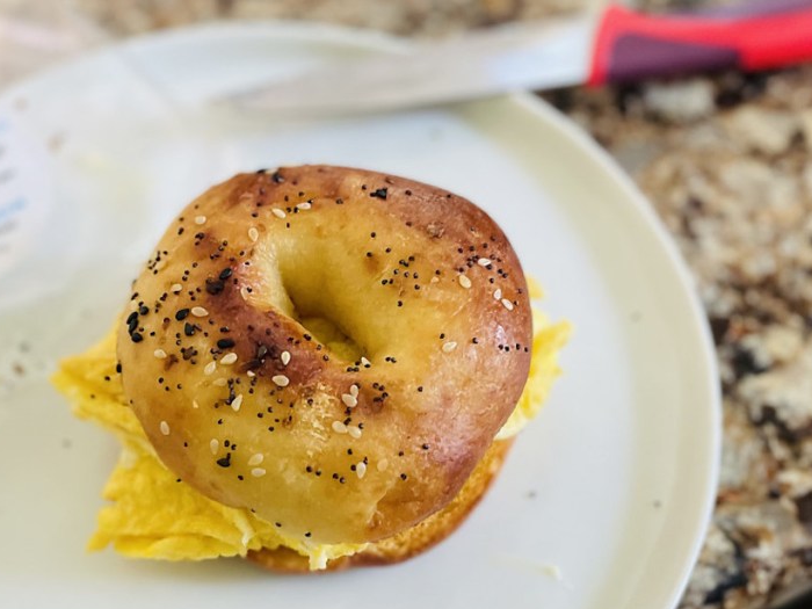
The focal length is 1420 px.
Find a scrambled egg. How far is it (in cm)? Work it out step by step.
Pixel: (195, 515)
Edge pixels: (106, 490), (544, 400)
Apparent span = √((544 − 106)² + (490 − 400)²) = 447 px
Actual span ≈ 10.0 cm
Depth = focal length × actual span ÷ apparent span = 1420 × 10.0 ÷ 447 = 31.8 cm
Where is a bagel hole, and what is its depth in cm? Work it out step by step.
Pixel: (321, 317)
Edge pixels: (283, 273), (359, 360)
Apparent span = √((359 − 283)² + (360 − 273)²) = 116 px
Actual span ≈ 2.5 cm
Depth = focal length × actual span ÷ apparent span = 1420 × 2.5 ÷ 116 = 30.6 cm
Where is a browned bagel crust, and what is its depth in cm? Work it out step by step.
Pixel: (296, 383)
Edge pixels: (121, 362), (531, 333)
Apparent span = √((531 − 121)² + (362 − 333)²) = 411 px
Actual span ≈ 8.5 cm
Depth = focal length × actual span ÷ apparent span = 1420 × 8.5 ÷ 411 = 29.4 cm
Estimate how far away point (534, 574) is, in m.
0.323
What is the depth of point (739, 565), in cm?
33.1
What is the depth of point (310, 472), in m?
0.286
